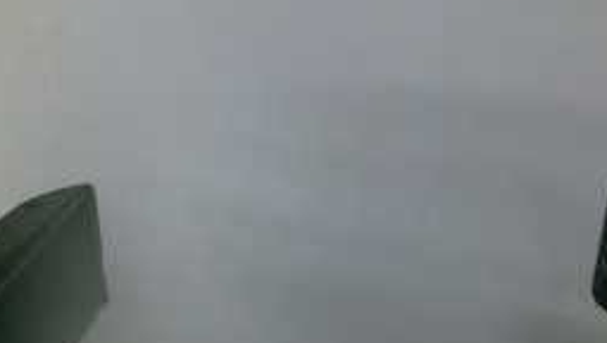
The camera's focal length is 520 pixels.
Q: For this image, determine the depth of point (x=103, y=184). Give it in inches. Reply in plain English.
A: Point (x=103, y=184) sits 6.4 inches from the camera.
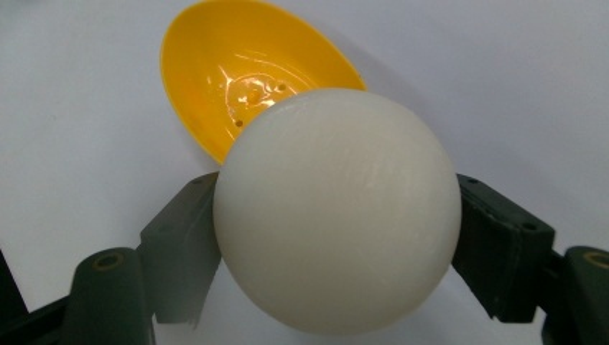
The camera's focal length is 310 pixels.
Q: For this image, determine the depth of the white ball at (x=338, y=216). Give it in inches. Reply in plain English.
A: The white ball at (x=338, y=216) sits 2.5 inches from the camera.
